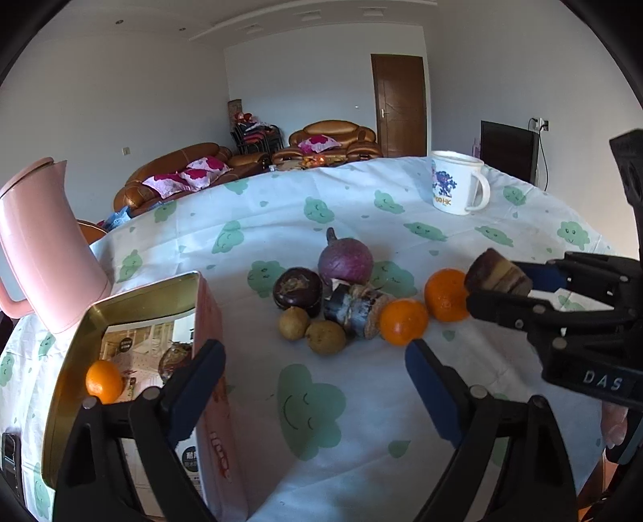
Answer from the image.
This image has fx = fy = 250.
> Which vertical edge of the frame is not the closest one to the white floral mug, left or right?
Left
> From a fixed spot the same distance from both, which of the brown fruit seen at <324, 336> or the white floral mug would need less zoom to fill the frame?
The white floral mug
> Reading this photo right to left, which comes first, the brown fruit seen at <324, 336> or the white floral mug?
The white floral mug
> If claim one is that the brown fruit seen at <324, 336> is narrower than the white floral mug and claim two is that the brown fruit seen at <324, 336> is wider than the white floral mug, which is mistaken, claim two or claim one?
Claim two
> Ranked by vertical place in the image, with rank 1 nearest the top edge, which of the white floral mug or the brown fruit seen at <324, 336> has the higher-numbered rank?
The brown fruit
> Which fits the blank to make this false, closer to or farther from: 'the white floral mug is ___ the camera than the brown fruit seen at <324, 336>'?
Closer to
